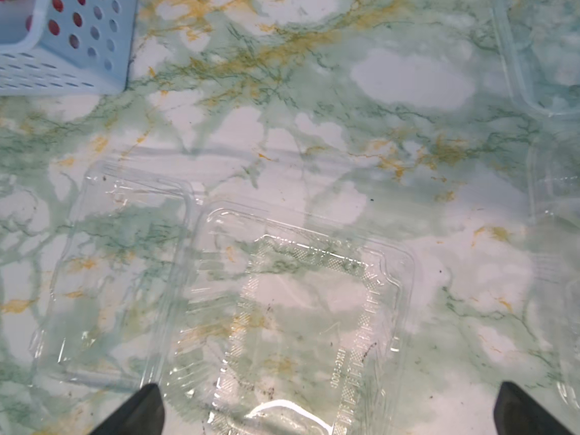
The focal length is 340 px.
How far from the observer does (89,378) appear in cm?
27.5

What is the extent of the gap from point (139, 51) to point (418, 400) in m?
0.325

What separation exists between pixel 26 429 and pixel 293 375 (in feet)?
0.713

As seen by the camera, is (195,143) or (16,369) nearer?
(195,143)

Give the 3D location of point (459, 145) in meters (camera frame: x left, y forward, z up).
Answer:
(-0.116, 0.220, 0.046)

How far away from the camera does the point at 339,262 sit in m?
0.233

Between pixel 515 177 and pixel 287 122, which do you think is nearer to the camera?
pixel 515 177

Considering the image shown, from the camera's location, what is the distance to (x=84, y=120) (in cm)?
30.0

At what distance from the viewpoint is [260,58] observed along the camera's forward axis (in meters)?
0.264

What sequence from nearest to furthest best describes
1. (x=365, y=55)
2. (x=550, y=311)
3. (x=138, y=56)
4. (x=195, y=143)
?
(x=550, y=311), (x=365, y=55), (x=195, y=143), (x=138, y=56)

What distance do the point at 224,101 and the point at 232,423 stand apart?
0.219m

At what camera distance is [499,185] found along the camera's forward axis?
0.211 m

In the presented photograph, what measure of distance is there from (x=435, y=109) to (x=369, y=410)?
193 millimetres

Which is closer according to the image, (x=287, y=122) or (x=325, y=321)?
(x=325, y=321)

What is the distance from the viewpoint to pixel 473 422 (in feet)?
0.666

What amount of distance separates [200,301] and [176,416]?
0.076 m

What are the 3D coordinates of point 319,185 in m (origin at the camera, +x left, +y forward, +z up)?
(-0.023, 0.242, 0.022)

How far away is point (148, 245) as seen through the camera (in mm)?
272

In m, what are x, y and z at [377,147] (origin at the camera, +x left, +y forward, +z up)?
(-0.063, 0.234, 0.046)

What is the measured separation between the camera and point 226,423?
0.798 feet

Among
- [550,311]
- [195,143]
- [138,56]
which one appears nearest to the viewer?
[550,311]

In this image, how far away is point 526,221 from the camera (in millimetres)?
205

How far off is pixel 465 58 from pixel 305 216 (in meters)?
0.151
